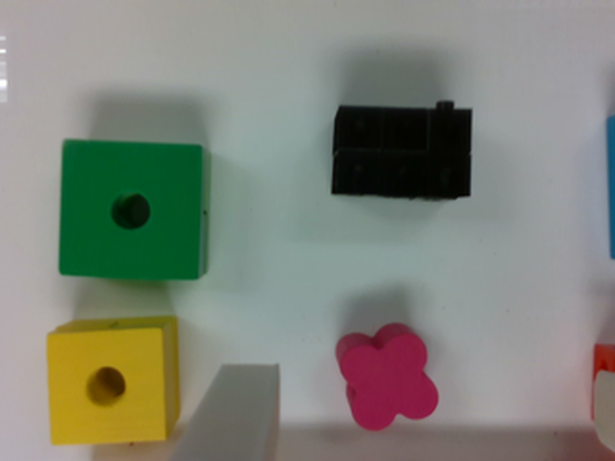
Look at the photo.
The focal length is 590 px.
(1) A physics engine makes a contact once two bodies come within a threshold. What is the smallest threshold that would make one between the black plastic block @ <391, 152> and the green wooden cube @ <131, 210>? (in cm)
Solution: 5.5
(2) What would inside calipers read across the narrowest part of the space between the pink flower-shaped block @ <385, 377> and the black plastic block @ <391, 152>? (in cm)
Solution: 6.0
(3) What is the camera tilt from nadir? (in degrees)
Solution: 3
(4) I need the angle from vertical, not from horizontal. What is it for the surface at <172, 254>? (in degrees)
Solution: 88
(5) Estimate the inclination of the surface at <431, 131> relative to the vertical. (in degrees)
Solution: 88
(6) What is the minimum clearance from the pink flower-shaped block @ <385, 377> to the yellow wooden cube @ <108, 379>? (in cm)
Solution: 7.5
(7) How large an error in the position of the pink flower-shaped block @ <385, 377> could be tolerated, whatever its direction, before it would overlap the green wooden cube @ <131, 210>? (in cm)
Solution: 7.1
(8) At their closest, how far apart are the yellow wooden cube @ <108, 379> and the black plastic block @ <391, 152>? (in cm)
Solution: 9.5
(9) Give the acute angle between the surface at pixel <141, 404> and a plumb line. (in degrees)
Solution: 89
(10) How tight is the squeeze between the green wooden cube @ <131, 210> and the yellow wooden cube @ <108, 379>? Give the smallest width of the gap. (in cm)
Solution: 2.1
